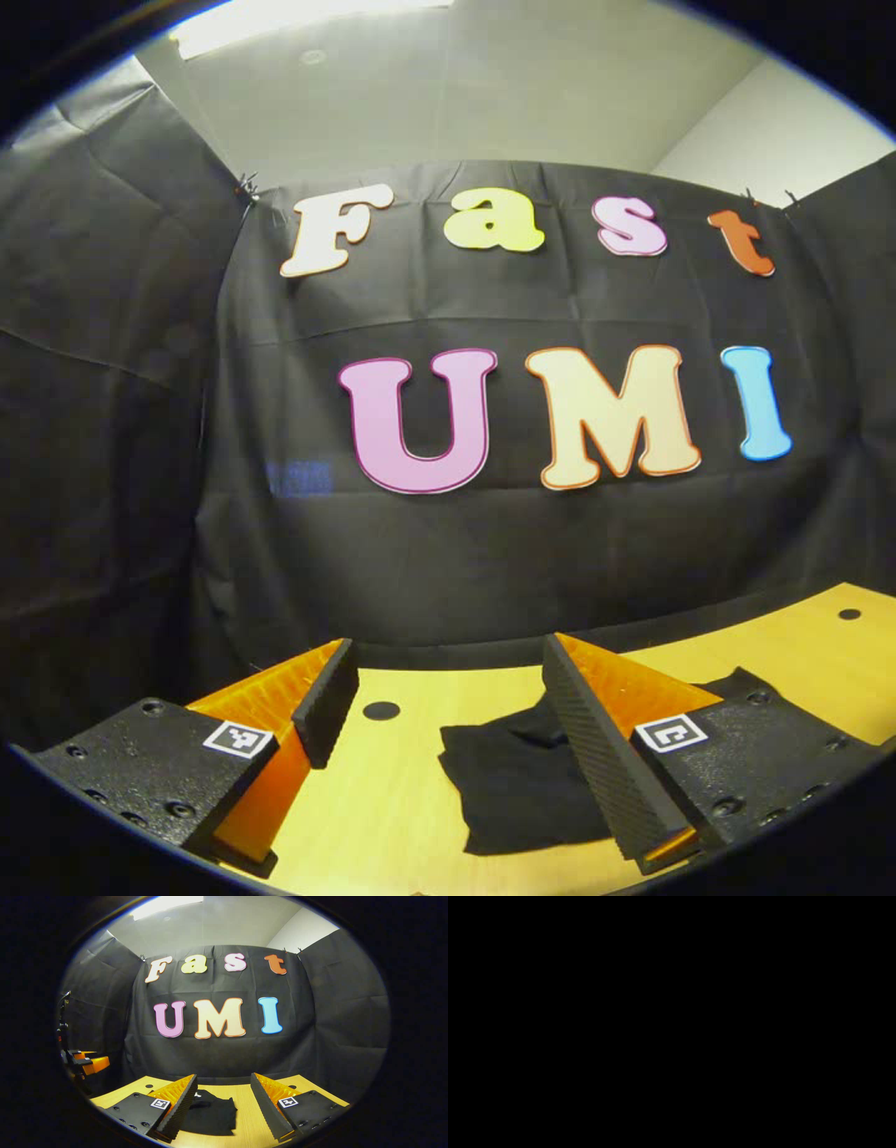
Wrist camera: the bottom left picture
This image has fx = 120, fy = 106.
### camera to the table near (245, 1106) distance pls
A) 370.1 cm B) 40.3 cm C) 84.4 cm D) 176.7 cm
B) 40.3 cm

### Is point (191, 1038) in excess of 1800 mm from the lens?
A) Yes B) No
B) No

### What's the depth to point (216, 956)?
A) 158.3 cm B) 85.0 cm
B) 85.0 cm

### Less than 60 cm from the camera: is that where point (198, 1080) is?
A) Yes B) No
B) No

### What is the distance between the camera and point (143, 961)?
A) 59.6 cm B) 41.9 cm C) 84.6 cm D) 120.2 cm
C) 84.6 cm

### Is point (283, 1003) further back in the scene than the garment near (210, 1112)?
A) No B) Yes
B) Yes

